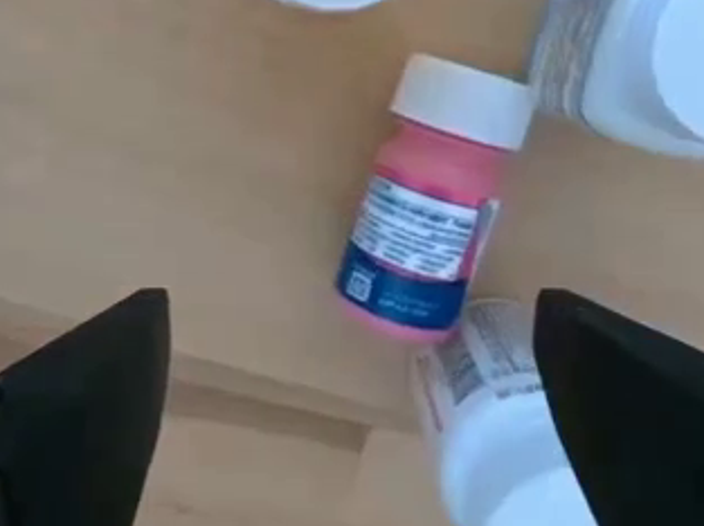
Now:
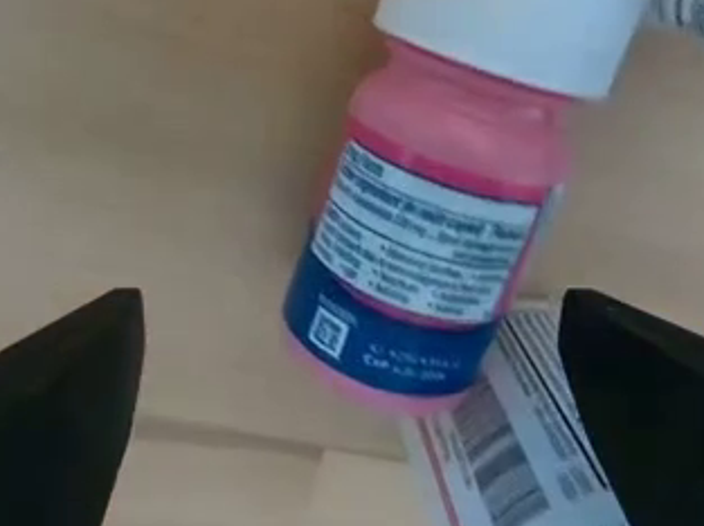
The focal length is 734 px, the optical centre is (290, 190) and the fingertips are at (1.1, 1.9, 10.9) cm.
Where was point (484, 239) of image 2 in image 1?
[448, 226]
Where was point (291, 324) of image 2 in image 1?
[336, 284]
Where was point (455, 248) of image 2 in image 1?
[431, 231]
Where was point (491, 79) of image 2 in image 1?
[453, 138]
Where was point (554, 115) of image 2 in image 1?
[491, 159]
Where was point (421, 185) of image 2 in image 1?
[413, 195]
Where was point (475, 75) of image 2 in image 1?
[444, 135]
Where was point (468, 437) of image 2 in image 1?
[448, 368]
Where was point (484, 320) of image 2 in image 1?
[450, 279]
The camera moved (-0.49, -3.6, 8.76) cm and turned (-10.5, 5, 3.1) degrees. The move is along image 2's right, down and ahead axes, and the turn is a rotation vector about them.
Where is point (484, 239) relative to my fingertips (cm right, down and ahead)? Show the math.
In image 1: (448, 226)
Lens distortion: small
With the camera's turn undone = (448, 226) rotated by (10.5, -5, -3.1) degrees = (381, 84)
Shift in y = 84 − 239 = -155 px
Pixels from centre = 84 − 190 = -106 px
Depth = (focal length × move down − pixels from centre × move ahead) / shift = (734 × (-3.6) − (-106) × 8.76) / (-155) = (-2642.4 − (-928.56)) / (-155) = -1713.84 / (-155) = 11.1 cm
Right of the camera = (x − centre x) × depth / focal length = (484 − 290) × 11.1 / 734 = 2.9 cm
Down from the camera = (y − centre y) × depth / focal length = (239 − 190) × 11.1 / 734 = 0.7 cm
Offset = (right, down, depth) − fingertips = (2.9, 0.7, 11.1) − (1.1, 1.9, 10.9) = (1.8, -1.2, 0.2) cm
Between the fingers? maybe
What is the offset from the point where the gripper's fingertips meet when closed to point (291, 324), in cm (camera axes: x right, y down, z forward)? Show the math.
In image 1: (336, 284)
Lens distortion: small
With the camera's turn undone = (336, 284) rotated by (10.5, -5, -3.1) degrees = (273, 148)
Shift in y = 148 − 324 = -176 px
Pixels from centre = 148 − 190 = -42 px
Depth = (focal length × move down − pixels from centre × move ahead) / shift = (734 × (-3.6) − (-42) × 8.76) / (-176) = (-2642.4 − (-367.92)) / (-176) = -2274.48 / (-176) = 12.9 cm
Right of the camera = (x − centre x) × depth / focal length = (291 − 290) × 12.9 / 734 = 0.0 cm
Down from the camera = (y − centre y) × depth / focal length = (324 − 190) × 12.9 / 734 = 2.4 cm
Offset = (right, down, depth) − fingertips = (0.0, 2.4, 12.9) − (1.1, 1.9, 10.9) = (-1.1, 0.5, 2.0) cm
Between the fingers? no
